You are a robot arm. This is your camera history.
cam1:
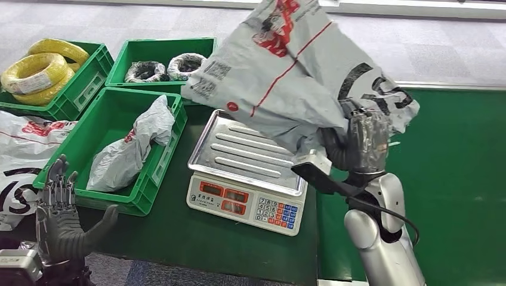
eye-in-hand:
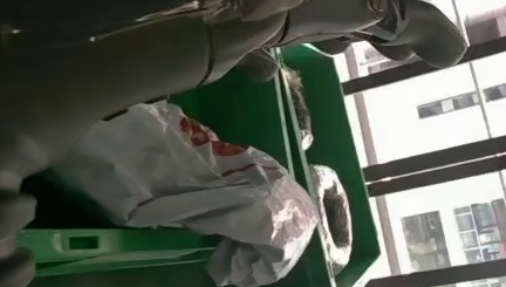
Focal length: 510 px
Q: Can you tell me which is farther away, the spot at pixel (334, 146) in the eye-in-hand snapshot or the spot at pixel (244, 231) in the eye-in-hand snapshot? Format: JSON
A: {"estimate": "spot at pixel (334, 146) in the eye-in-hand snapshot"}
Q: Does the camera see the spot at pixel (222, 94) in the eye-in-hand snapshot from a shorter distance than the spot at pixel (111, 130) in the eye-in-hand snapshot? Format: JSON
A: {"estimate": false}
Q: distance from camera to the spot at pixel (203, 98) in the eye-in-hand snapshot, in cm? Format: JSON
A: {"estimate_cm": 66.4}
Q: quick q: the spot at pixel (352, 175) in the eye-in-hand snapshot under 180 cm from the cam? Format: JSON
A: {"estimate": true}
